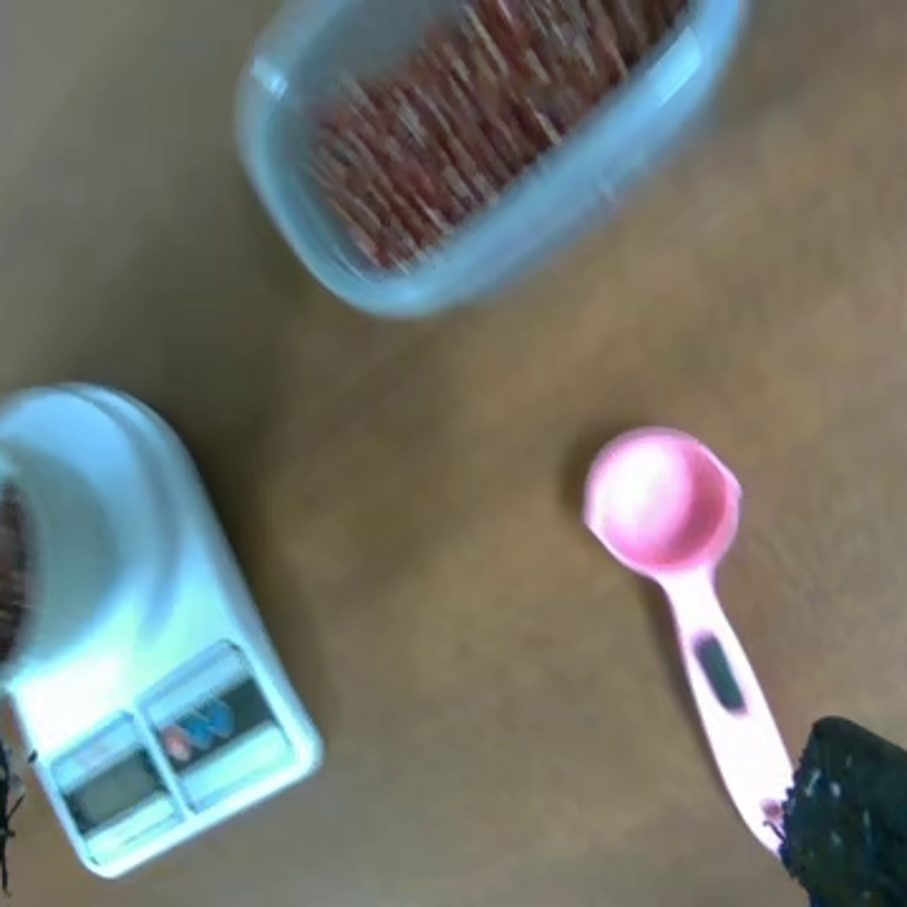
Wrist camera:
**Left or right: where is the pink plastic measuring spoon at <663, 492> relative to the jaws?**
right

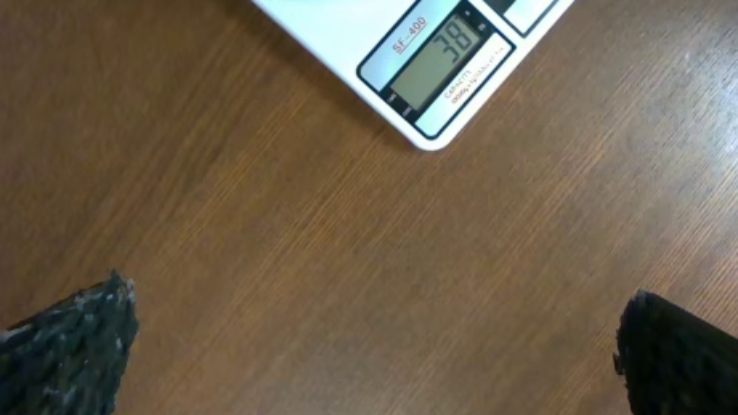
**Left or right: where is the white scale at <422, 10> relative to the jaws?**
right

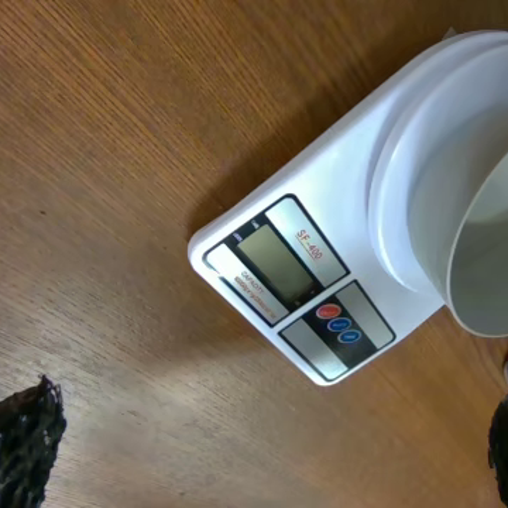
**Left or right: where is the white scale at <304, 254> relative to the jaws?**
right

